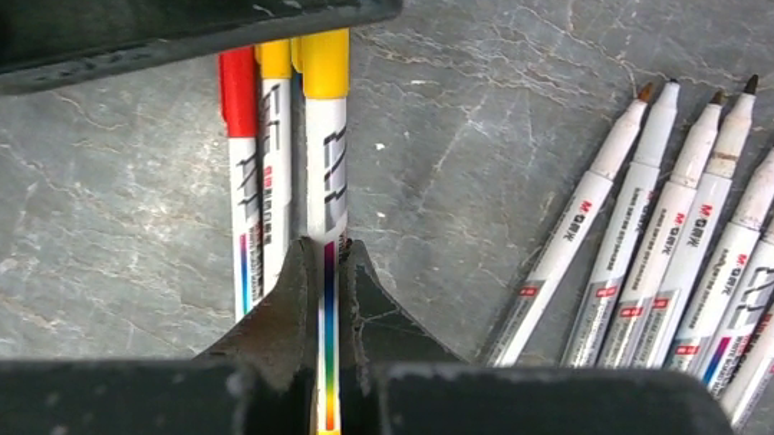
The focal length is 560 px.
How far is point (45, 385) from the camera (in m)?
0.03
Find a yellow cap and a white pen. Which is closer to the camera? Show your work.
Yellow cap: at (325, 50), depth ~ 12.8 cm
White pen: at (662, 233), depth ~ 19.3 cm
Comparison: 12.8 < 19.3
Closer to the camera: yellow cap
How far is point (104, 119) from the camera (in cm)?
22.1
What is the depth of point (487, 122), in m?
0.20
